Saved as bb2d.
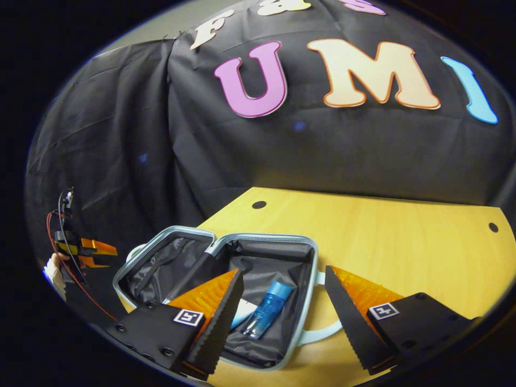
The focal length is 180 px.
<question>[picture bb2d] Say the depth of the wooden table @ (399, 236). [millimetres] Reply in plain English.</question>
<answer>The estimated depth of the wooden table @ (399, 236) from the camera is 323 millimeters.</answer>
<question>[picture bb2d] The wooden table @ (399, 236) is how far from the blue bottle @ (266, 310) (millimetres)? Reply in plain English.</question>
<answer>A straight line from the blue bottle @ (266, 310) to the wooden table @ (399, 236) would be 380 millimeters long.</answer>
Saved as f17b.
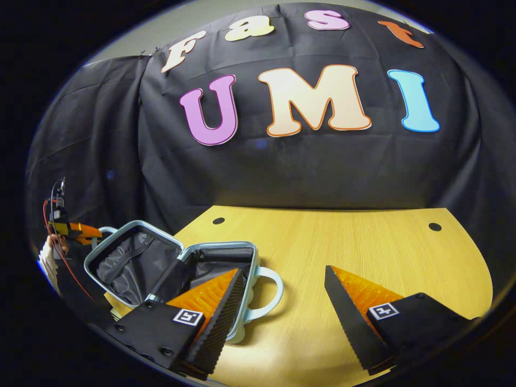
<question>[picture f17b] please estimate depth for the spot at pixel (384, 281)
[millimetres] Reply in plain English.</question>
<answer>The distance from the camera to the spot at pixel (384, 281) is 281 millimeters.</answer>
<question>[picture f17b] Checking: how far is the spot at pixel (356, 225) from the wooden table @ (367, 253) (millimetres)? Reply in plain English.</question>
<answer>The real-world distance between the spot at pixel (356, 225) and the wooden table @ (367, 253) is approximately 157 millimeters.</answer>
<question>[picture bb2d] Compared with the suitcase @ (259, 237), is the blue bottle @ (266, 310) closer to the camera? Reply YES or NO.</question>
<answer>YES</answer>
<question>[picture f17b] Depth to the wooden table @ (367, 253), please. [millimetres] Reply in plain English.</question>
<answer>The wooden table @ (367, 253) is at a depth of 399 millimeters.</answer>
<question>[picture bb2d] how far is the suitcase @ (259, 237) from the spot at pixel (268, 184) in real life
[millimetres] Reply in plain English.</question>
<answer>The spot at pixel (268, 184) and the suitcase @ (259, 237) are 402 millimeters apart.</answer>
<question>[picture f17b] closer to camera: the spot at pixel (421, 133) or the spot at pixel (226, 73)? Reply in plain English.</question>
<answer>Measured from the camera, the closer of the spot at pixel (421, 133) and the spot at pixel (226, 73) is the spot at pixel (421, 133).</answer>
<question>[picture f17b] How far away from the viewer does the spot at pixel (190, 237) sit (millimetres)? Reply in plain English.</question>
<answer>From where the picture was taken, the spot at pixel (190, 237) is about 664 millimeters away.</answer>
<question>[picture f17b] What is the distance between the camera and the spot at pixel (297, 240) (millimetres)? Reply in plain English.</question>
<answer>Looking through the camera, the spot at pixel (297, 240) is about 538 millimeters away.</answer>
